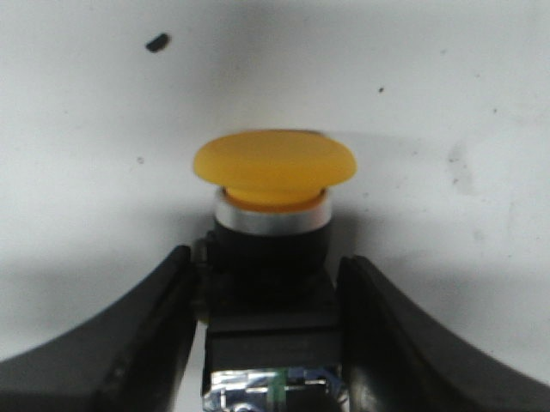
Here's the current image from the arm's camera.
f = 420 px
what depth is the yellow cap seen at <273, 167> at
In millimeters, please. 100 millimeters
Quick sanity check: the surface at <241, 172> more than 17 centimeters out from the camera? nope
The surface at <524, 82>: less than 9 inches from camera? yep
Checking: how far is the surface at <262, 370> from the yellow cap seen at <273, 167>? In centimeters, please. 5.0 centimeters
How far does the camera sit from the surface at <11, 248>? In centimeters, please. 11.6 centimeters
